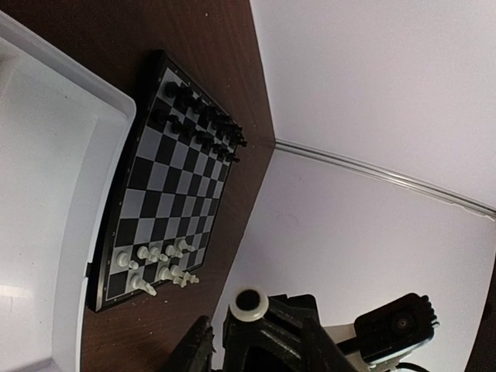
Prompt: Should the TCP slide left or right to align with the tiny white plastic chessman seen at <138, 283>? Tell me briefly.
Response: From what I can see, left.

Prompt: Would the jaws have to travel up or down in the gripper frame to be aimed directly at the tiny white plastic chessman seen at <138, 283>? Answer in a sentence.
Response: Move down.

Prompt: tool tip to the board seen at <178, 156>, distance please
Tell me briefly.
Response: Looks like 0.258 m.

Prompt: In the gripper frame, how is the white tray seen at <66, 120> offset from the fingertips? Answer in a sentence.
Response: You'd move 0.147 m to the left, 0.073 m up and 0.103 m forward.

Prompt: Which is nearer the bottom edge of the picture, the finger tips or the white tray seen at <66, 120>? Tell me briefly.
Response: The finger tips are closer to the bottom edge than the white tray seen at <66, 120>.

